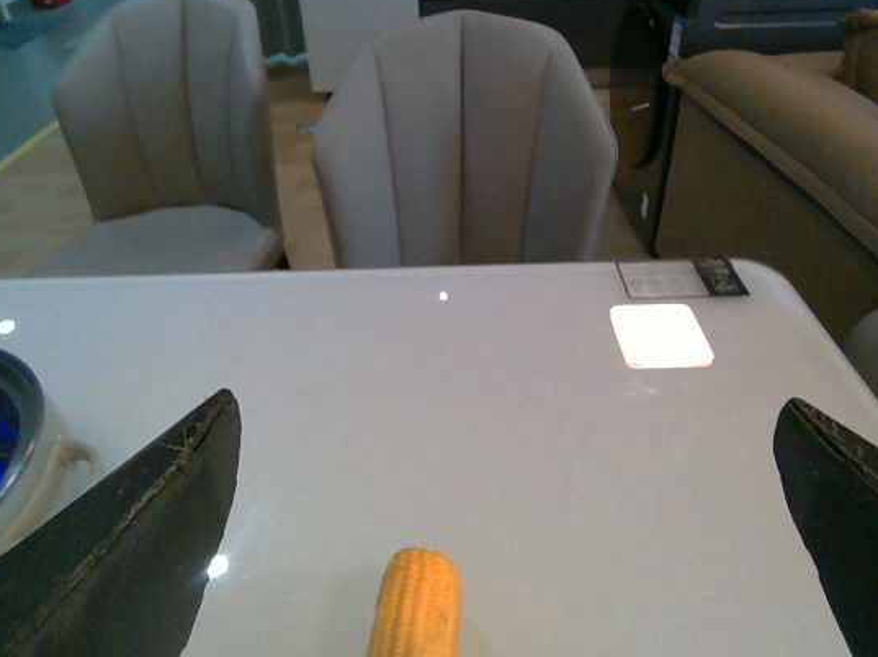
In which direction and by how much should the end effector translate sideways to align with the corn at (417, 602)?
2.9 cm to the left

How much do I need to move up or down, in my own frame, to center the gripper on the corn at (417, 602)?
27.6 cm down

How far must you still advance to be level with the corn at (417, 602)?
roughly 14.9 cm

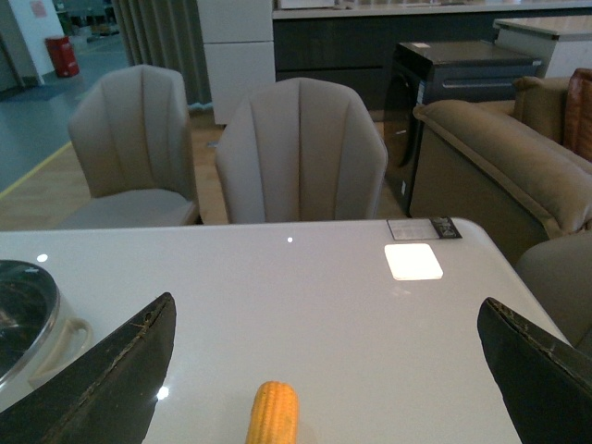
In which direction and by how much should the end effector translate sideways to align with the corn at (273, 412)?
3.1 cm to the left

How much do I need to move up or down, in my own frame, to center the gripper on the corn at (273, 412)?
27.5 cm down

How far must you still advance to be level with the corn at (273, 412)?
roughly 14.9 cm

